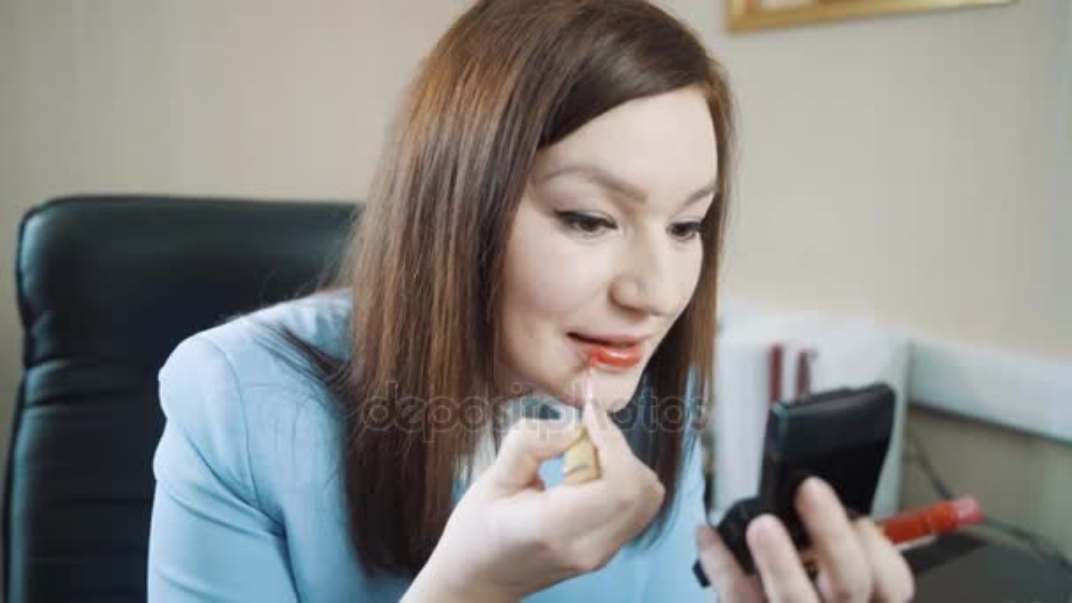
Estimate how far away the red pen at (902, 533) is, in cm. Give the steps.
Edges: (803, 561), (980, 506)
True size parallel to the image plane ≈ 8.5 cm
Apparent size = √((980 - 803)² + (561 - 506)²) = 185 px
Focal length ≈ 750 px
Depth = focal length × true size / apparent size = 750 × 8.5 / 185 = 34.5 cm
